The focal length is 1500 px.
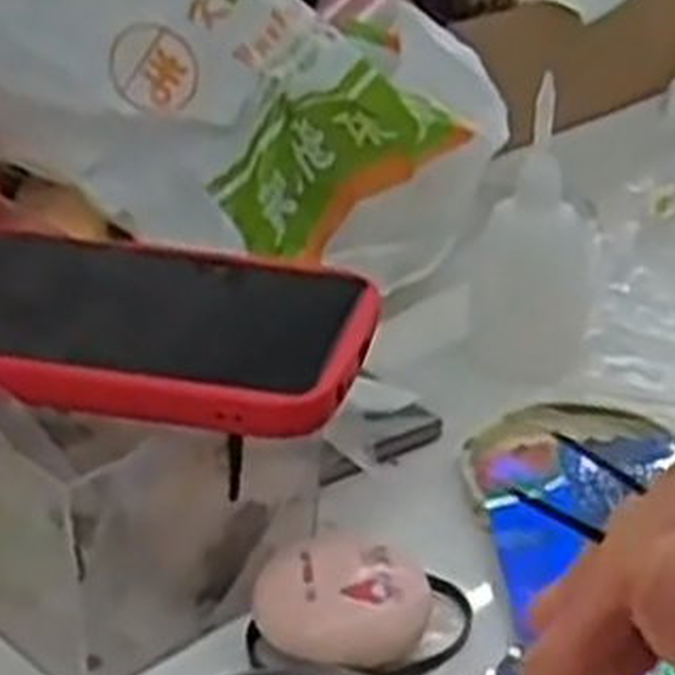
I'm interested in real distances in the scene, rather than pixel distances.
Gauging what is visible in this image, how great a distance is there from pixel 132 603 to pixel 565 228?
0.220 metres

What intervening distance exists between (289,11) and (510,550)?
0.194 metres

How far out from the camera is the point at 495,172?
57.1 centimetres

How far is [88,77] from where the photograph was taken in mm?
524

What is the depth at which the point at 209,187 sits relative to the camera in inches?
20.88

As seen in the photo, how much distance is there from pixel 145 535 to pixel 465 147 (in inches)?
8.72

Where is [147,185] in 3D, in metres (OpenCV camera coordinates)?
(-0.066, -0.053, 0.535)

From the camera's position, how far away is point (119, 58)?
522 mm

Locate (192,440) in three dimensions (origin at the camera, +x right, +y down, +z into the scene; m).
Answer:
(-0.038, 0.027, 0.400)

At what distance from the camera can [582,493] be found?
1.530ft

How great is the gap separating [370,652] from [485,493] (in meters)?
0.092

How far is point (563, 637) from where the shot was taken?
0.279 m

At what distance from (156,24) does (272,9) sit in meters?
0.040

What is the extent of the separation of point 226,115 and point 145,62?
0.032 m

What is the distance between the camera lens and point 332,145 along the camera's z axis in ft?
1.810

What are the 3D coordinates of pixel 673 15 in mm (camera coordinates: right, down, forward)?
(182, -175, 807)

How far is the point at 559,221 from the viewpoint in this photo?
54.0 cm

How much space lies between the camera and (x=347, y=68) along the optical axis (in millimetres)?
521
